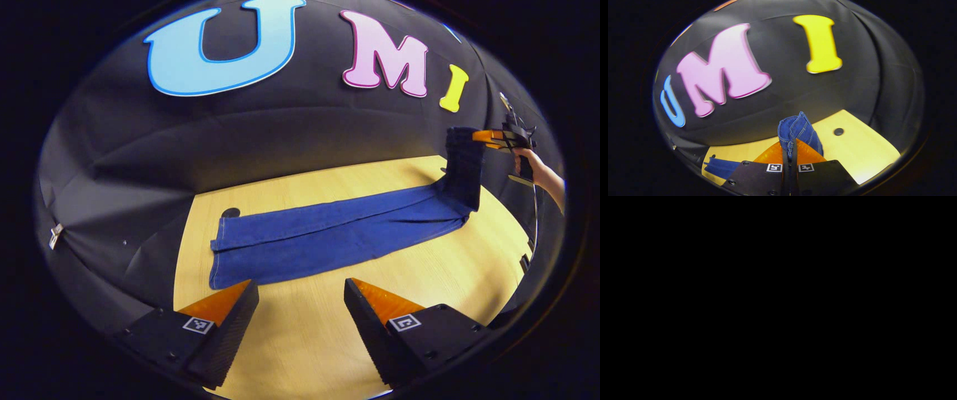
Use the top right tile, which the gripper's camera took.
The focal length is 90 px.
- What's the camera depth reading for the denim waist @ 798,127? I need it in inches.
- 5.9 inches
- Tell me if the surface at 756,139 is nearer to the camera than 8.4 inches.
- Nope
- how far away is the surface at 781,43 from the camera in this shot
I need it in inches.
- 10.7 inches
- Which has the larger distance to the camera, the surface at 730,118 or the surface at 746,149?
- The surface at 746,149
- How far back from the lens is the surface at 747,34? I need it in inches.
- 8.8 inches
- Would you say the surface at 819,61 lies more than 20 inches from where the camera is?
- Nope
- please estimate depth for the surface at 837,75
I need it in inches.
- 15.0 inches
